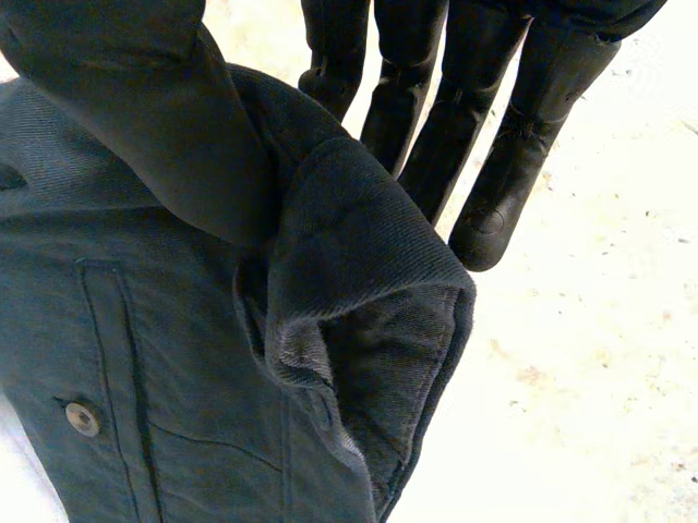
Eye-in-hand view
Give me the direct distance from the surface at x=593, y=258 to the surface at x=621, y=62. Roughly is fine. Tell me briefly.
It comes to 0.28m.
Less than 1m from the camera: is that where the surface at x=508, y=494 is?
Yes
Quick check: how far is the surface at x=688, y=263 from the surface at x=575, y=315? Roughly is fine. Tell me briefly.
About 0.16m, straight-line.
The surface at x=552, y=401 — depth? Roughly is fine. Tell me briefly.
The surface at x=552, y=401 sits about 0.67m away.
